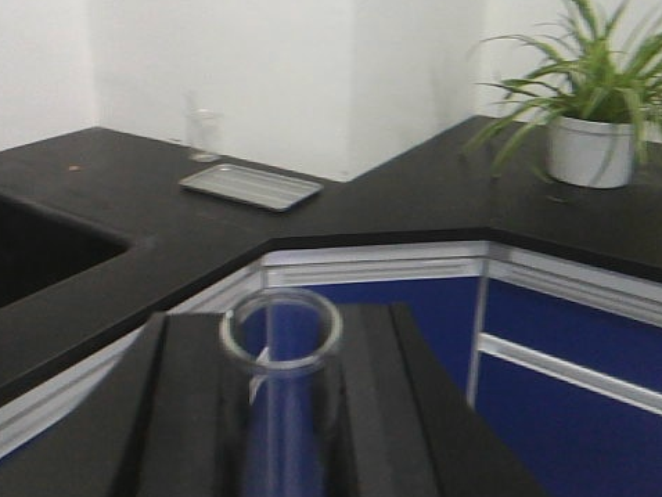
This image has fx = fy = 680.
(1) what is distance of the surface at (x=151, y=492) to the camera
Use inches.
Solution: 3.1
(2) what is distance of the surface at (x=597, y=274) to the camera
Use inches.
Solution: 42.8
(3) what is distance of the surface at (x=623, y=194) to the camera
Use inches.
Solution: 51.1
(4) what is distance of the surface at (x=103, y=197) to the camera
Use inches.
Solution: 46.3
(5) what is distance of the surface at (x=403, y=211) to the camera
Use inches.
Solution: 46.1
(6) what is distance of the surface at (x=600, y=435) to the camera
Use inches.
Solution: 47.1
